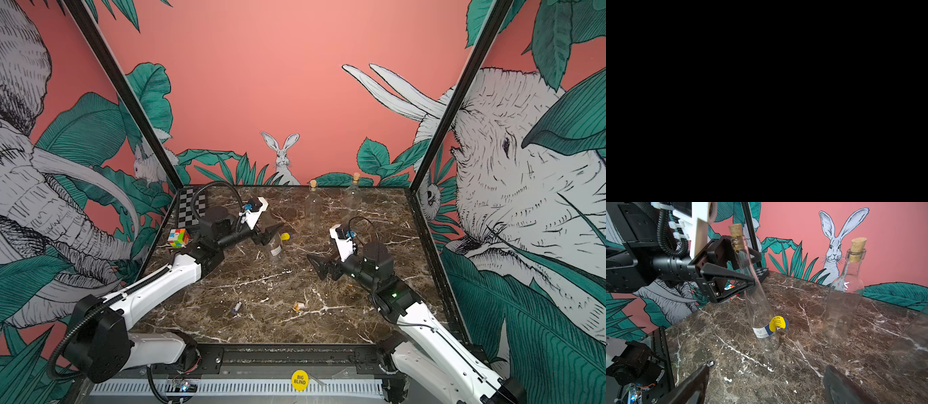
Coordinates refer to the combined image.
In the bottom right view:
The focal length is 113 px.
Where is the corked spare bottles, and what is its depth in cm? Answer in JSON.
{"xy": [842, 300], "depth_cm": 24.9}
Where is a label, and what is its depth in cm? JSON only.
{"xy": [773, 325], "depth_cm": 28.6}
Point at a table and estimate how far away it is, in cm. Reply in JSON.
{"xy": [797, 376], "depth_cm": 31.5}
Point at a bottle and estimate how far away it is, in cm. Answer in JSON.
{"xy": [759, 314], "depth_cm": 25.2}
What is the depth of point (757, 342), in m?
0.421
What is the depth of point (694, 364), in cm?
41.0
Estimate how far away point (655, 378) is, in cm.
37.3
